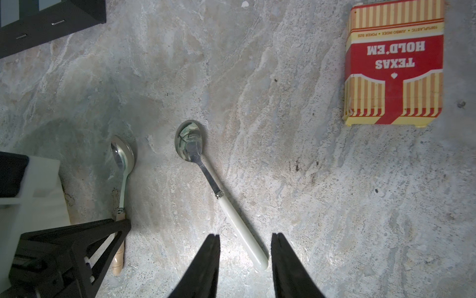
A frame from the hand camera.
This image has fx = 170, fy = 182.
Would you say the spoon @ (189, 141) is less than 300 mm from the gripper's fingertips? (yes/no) yes
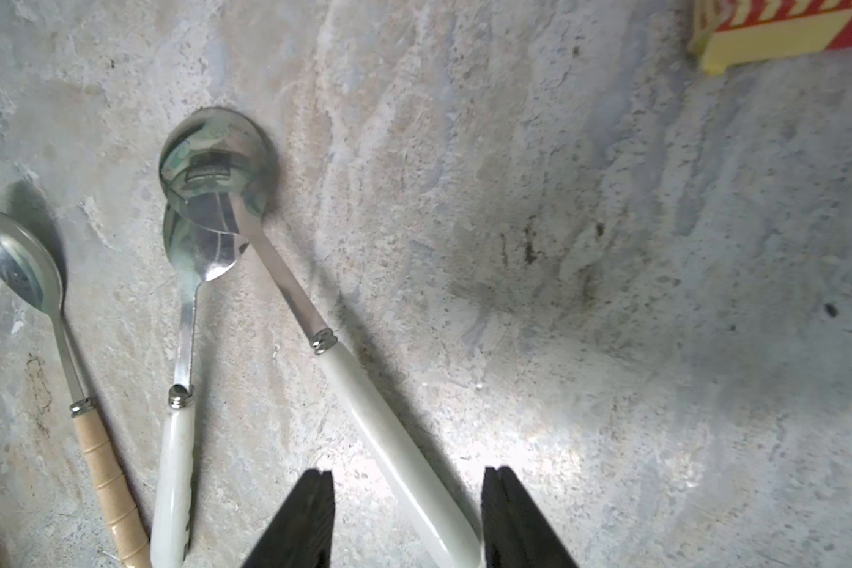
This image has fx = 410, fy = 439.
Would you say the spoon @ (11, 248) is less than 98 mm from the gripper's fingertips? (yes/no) no
